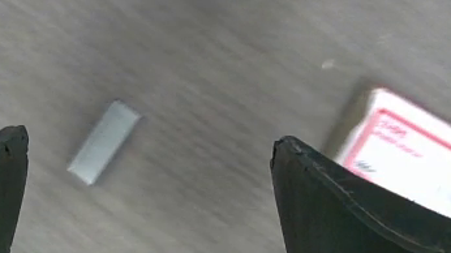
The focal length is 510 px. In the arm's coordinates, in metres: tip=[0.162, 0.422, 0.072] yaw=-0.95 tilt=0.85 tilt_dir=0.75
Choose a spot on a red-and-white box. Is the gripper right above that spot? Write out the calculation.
Red-and-white box: pixel (430, 158)
Where the gripper would land: (170, 123)
Offset right in the picture: about 0.096 m
Offset up in the picture: about -0.010 m
Picture right, in the arm's axes = (cos(yaw), sin(yaw)) = (cos(-0.95), sin(-0.95)) = (0.582, -0.813)
Picture up, in the arm's axes = (-sin(yaw), cos(yaw)) = (0.813, 0.582)
Move = offset right * picture right + offset up * picture up = 0.096 * (0.582, -0.813) + (-0.010) * (0.813, 0.582) = (0.048, -0.084) m
Goal = tip + move = (0.162, 0.422) + (0.048, -0.084) = (0.210, 0.338) m
Distance to move = sqrt(0.048^2 + (-0.084)^2) = 0.097 m
Lined up (within 0.02 m)? 0.097 >= 0.02, so no
